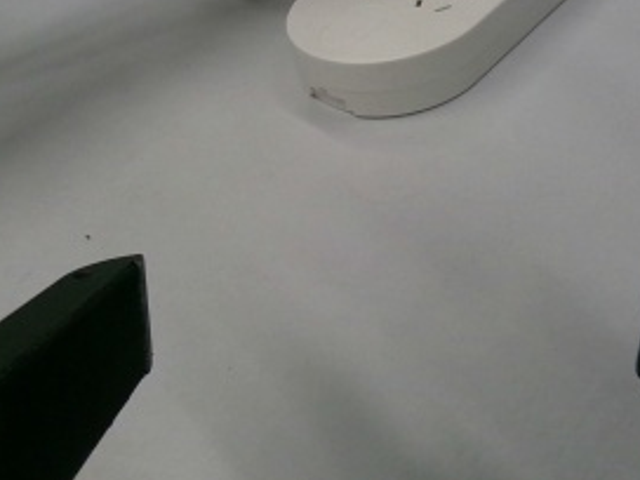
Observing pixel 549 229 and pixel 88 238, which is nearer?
pixel 549 229

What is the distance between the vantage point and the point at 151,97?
29.1cm

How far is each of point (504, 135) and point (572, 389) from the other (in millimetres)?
109

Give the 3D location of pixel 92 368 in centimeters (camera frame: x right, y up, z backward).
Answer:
(-3.3, -1.9, -7.6)

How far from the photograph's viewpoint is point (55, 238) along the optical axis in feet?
0.786

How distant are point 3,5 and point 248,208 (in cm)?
35.9

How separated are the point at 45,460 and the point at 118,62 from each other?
1.009 feet

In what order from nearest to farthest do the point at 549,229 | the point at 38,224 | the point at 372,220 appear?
the point at 549,229, the point at 372,220, the point at 38,224

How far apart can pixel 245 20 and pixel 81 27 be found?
135 millimetres

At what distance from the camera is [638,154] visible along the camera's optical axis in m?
0.189

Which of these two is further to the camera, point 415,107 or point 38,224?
point 38,224

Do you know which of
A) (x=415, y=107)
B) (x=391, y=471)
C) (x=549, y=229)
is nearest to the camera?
(x=391, y=471)

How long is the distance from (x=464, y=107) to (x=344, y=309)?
11.1 centimetres

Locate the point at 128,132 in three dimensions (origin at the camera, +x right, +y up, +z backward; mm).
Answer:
(-102, 57, -275)

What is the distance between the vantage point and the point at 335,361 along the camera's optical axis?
0.559ft

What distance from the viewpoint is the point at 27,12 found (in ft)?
1.337

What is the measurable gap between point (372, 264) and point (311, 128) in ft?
0.280

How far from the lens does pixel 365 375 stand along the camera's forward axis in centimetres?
16.5

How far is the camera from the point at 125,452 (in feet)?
0.555

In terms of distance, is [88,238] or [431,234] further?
[88,238]

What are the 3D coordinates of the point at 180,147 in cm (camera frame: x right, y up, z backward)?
(-7.0, 4.7, -25.8)

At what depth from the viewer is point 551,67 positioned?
22.8cm

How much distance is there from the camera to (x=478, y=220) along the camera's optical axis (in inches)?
7.45
